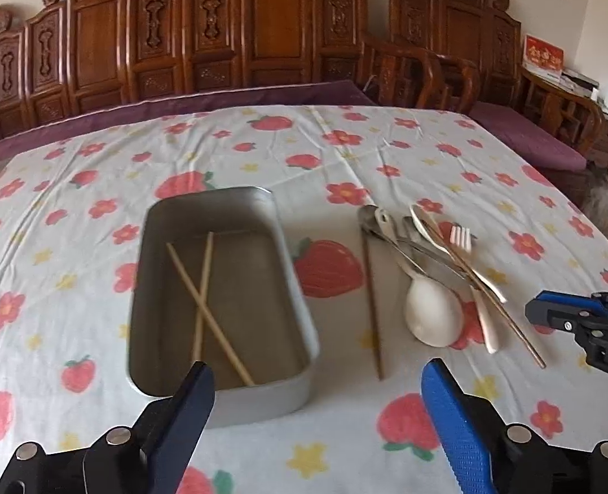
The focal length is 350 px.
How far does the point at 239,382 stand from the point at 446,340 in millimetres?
169

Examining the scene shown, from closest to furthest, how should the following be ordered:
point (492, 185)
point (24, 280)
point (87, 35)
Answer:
point (24, 280) < point (492, 185) < point (87, 35)

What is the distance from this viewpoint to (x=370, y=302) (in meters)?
0.299

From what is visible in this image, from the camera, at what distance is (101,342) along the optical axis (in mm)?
253

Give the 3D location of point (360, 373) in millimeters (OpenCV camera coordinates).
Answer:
(42, 95, 246)

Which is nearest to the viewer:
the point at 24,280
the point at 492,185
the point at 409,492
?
the point at 409,492

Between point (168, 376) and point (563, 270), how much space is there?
1.460 ft

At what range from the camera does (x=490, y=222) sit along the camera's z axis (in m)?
0.408

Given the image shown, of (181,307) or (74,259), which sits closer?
(181,307)

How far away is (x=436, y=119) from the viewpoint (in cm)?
70.1

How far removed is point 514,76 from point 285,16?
3.580ft

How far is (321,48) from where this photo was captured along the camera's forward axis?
117.5 cm

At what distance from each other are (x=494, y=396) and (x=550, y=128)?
1443mm

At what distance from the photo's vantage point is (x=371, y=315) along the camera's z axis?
0.946ft

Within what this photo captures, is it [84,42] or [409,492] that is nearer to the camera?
[409,492]

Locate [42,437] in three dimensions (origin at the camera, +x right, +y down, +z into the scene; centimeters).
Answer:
(-20.5, 13.9, 17.9)

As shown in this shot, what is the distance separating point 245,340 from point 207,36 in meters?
1.229

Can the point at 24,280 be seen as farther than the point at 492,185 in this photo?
No

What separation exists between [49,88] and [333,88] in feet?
3.731

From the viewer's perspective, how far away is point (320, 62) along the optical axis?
3.956ft

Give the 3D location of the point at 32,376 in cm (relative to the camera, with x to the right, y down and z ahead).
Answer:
(-23.7, 10.5, 21.6)

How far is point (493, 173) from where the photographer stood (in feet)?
1.716

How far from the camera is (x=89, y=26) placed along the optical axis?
0.946 m
